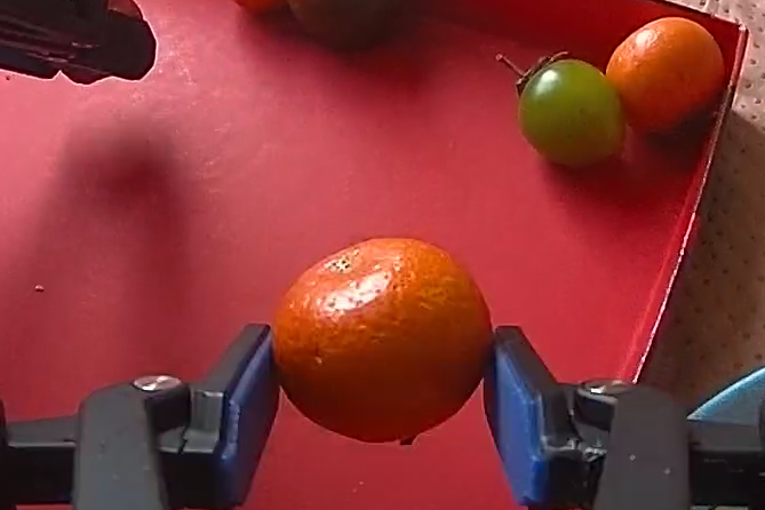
Q: Seen from the camera, in which direction would pushing the tangerine near (381, 340) sideways first bring it nearer to the green tomato near (571, 118): right or left?
A: right
Q: Horizontally in the camera view, the space between the tangerine near (381, 340) and the green tomato near (571, 118) lies on which side of the tangerine near (381, 340), left or right?
A: right
Q: If the two objects were actually the same size, which would look smaller in the image, the tangerine near (381, 340) or the green tomato near (571, 118)?
A: the green tomato
